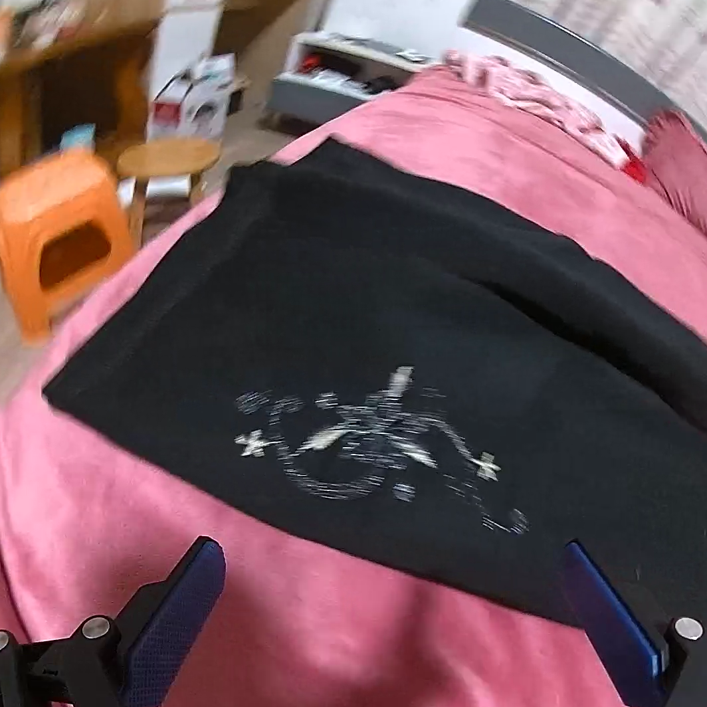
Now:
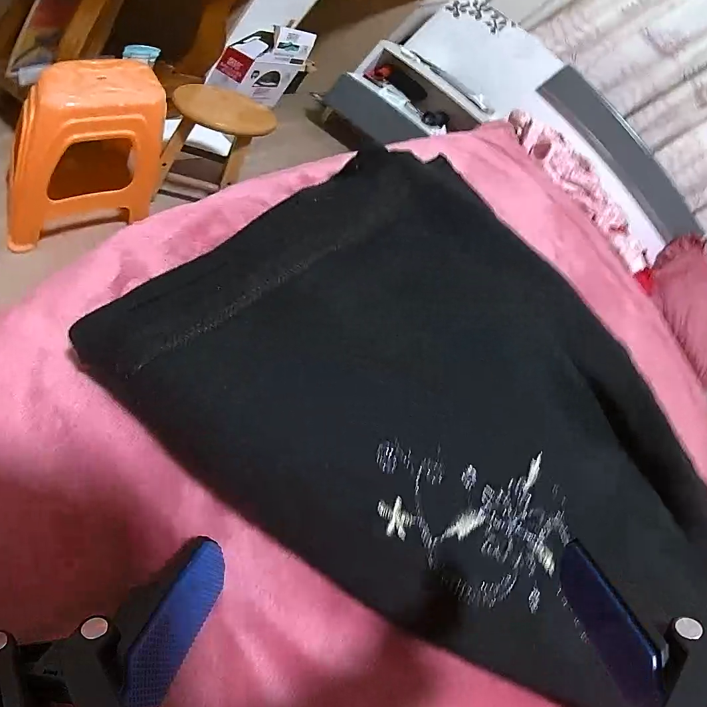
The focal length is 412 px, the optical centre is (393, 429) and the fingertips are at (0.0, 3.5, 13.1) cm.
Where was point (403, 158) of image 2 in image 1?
[259, 170]
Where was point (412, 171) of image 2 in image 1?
[268, 178]
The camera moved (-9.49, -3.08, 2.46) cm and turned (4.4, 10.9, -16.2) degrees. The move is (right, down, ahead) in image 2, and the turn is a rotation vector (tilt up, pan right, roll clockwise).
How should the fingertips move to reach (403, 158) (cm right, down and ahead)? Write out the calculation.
Match in image 1: (259, 170)
Lens distortion: too large to triangulate
Estimated depth ≈ 21.6 cm
Right of the camera ≈ 0.6 cm
Down from the camera ≈ -16.9 cm
Offset = (right, down, depth) − fingertips = (0.6, -16.9, 21.6) − (0.0, 3.5, 13.1) = (0.6, -20.4, 8.5) cm
Between the fingers? no
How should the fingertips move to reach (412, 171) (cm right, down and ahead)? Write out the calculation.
Match in image 1: (268, 178)
Lens distortion: too large to triangulate
Estimated depth ≈ 21.6 cm
Right of the camera ≈ 1.2 cm
Down from the camera ≈ -15.8 cm
Offset = (right, down, depth) − fingertips = (1.2, -15.8, 21.6) − (0.0, 3.5, 13.1) = (1.2, -19.3, 8.5) cm
Between the fingers? no
